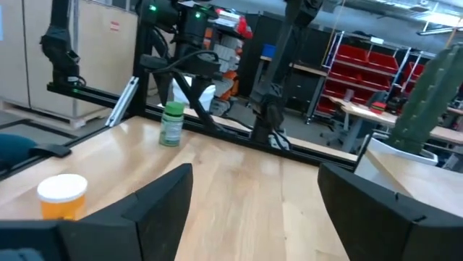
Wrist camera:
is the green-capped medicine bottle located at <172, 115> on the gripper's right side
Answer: no
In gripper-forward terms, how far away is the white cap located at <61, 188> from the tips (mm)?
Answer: Approximately 124 mm.
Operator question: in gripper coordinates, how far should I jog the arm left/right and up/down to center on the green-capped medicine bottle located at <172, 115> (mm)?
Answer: Go 146 mm left and 95 mm down.
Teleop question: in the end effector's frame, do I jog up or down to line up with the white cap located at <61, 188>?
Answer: Move the gripper down.
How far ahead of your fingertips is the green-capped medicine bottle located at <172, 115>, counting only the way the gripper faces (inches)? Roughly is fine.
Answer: About 16 in, forward only.
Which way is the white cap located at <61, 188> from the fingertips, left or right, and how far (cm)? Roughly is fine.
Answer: Should be 20 cm left.
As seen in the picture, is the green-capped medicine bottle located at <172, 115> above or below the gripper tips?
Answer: In the picture, the green-capped medicine bottle located at <172, 115> is above the gripper tips.
